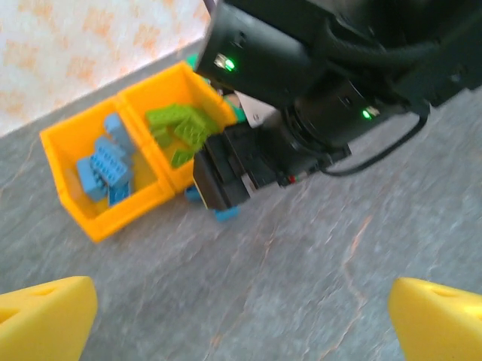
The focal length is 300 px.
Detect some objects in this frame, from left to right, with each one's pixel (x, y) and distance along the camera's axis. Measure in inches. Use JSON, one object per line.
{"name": "orange divided bin", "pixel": [65, 142], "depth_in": 17.3}
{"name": "blue toy block", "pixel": [92, 183], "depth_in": 16.4}
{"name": "blue toy block", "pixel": [103, 145], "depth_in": 17.4}
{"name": "blue toy block", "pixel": [111, 169], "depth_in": 16.1}
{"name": "blue toy block", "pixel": [113, 125], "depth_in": 16.8}
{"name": "blue toy block", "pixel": [115, 195], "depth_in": 16.1}
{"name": "green toy block", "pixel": [162, 136], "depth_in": 17.9}
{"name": "green toy block", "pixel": [173, 114], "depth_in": 18.4}
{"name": "orange divided bin", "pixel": [177, 84], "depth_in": 18.9}
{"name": "green toy block", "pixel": [180, 157], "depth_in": 17.0}

